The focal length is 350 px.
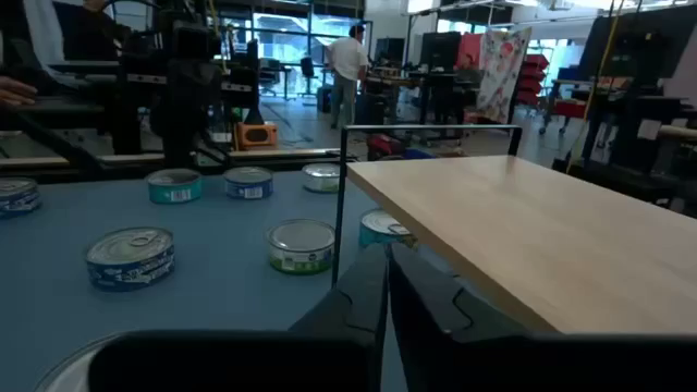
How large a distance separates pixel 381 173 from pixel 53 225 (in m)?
0.459

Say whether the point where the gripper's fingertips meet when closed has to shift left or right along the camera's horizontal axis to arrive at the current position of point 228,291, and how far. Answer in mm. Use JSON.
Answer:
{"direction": "left", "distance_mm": 139}

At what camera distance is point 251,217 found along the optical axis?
0.539 metres

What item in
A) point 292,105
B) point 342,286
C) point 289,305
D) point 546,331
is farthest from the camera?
point 292,105

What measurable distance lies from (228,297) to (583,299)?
31.2cm

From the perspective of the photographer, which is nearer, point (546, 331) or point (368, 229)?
point (546, 331)

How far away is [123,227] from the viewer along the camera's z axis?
48.2cm

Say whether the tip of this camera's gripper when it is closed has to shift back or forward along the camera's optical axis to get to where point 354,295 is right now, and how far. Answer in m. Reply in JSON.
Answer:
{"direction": "back", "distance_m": 0.038}

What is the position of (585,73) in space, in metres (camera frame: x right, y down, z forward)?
(1.694, -0.905, 2.555)

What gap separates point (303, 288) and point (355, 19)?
4.336 metres

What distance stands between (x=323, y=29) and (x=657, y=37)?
10.041 feet

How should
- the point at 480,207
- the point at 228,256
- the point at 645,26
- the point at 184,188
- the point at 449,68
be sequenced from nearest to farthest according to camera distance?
the point at 480,207
the point at 228,256
the point at 184,188
the point at 645,26
the point at 449,68

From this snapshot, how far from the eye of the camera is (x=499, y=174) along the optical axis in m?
0.312

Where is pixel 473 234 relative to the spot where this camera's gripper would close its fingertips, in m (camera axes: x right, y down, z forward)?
(0.057, 0.002, 0.089)

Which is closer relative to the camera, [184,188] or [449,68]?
[184,188]

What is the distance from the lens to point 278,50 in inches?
160.92

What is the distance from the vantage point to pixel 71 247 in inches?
16.67

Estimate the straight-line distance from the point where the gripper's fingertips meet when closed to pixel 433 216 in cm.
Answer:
11.6

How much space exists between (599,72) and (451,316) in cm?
286.1

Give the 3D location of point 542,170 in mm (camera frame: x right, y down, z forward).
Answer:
(182, -27, 337)

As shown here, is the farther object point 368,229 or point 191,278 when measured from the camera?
point 368,229

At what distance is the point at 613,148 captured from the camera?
289.6 cm

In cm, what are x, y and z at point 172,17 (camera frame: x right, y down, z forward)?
(-28.0, -28.2, 55.1)

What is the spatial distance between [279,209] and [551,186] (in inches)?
15.69

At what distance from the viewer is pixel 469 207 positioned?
23.5cm

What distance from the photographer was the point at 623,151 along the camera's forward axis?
285.7cm

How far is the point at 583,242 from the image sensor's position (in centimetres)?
19.8
